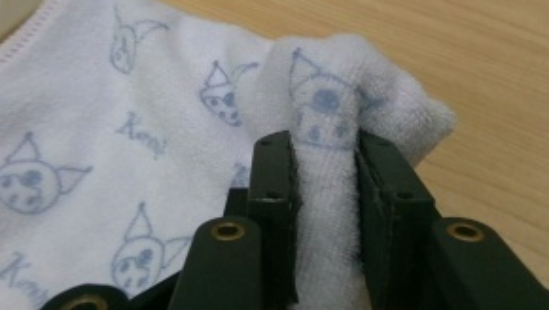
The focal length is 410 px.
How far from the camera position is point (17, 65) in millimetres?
145

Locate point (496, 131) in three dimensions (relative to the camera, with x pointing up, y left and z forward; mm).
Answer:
(9, -88, 160)

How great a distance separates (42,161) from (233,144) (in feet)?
0.198

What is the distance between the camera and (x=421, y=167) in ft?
0.510

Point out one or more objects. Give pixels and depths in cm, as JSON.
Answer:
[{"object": "towel", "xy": [324, 197], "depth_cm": 8.8}]

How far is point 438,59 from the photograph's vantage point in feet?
0.596

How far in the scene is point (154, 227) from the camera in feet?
0.347

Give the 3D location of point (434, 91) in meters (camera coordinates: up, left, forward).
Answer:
(0.027, -0.069, 0.173)

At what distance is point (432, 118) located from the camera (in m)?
0.100

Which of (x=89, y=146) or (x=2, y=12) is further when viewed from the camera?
(x=2, y=12)

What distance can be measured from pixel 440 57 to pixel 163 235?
0.472 feet

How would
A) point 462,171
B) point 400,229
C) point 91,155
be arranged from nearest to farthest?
point 400,229 → point 91,155 → point 462,171

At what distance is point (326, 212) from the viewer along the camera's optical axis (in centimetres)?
8.7

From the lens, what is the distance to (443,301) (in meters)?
0.066

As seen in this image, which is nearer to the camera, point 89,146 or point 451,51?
point 89,146

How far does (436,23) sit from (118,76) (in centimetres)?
14.5

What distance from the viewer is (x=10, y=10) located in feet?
0.737

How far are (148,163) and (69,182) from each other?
2.4 cm
